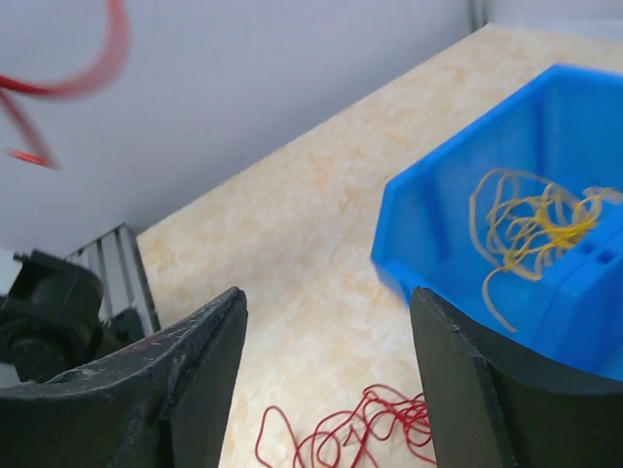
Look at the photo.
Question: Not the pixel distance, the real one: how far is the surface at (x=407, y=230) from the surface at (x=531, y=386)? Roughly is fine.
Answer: Around 29cm, point to point.

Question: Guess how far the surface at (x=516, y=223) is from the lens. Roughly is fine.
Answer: The camera is 38cm from the surface at (x=516, y=223).

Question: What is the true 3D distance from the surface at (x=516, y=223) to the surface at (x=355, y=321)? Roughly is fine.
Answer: They're about 18cm apart.

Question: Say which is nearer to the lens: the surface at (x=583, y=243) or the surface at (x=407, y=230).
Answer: The surface at (x=583, y=243) is nearer the lens.

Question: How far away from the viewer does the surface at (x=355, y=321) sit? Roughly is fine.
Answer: I'd say 38cm.

